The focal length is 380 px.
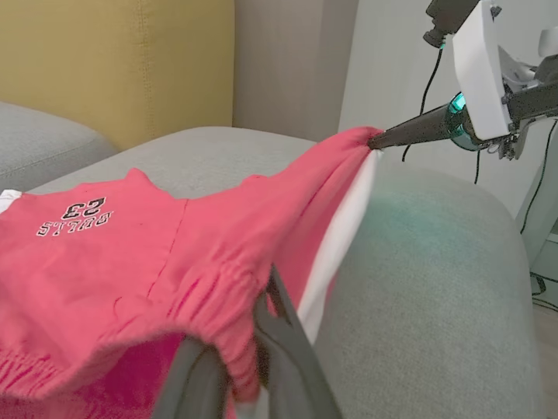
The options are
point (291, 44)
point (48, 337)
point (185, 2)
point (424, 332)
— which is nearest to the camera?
point (48, 337)

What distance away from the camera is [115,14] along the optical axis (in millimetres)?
630

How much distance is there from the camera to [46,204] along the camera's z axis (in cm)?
31.9

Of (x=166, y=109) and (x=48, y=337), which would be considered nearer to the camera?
(x=48, y=337)

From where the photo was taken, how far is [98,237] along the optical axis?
266 millimetres

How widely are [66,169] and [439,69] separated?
2.822 feet

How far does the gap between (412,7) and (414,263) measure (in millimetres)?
832

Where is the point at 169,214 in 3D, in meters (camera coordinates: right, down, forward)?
(-0.089, 0.004, 0.303)

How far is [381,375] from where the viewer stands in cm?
22.3

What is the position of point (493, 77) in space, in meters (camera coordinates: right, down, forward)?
(0.137, -0.084, 0.261)

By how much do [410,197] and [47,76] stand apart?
29.51 inches

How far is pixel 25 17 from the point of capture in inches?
28.55

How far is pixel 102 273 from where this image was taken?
0.727ft

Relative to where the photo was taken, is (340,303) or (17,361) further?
(340,303)

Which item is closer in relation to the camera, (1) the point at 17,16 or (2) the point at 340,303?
(2) the point at 340,303

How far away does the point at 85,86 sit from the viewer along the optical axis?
71.8 centimetres

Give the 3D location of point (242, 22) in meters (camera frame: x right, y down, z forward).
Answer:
(-0.081, -0.411, 0.862)

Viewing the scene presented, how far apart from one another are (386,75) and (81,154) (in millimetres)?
771

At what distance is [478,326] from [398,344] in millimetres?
72

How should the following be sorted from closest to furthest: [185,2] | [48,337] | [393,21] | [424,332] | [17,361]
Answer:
[17,361] → [48,337] → [424,332] → [185,2] → [393,21]

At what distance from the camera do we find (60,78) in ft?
2.435

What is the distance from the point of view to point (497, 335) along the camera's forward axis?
27.4 cm

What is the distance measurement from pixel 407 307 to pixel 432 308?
2.0cm
